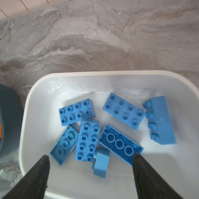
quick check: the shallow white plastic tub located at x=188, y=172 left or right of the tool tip right
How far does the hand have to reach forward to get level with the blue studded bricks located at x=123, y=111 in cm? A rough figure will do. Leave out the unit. 9
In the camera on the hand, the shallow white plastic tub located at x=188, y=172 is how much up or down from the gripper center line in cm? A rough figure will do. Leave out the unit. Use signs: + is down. 5
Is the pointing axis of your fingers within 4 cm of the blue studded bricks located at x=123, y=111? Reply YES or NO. NO
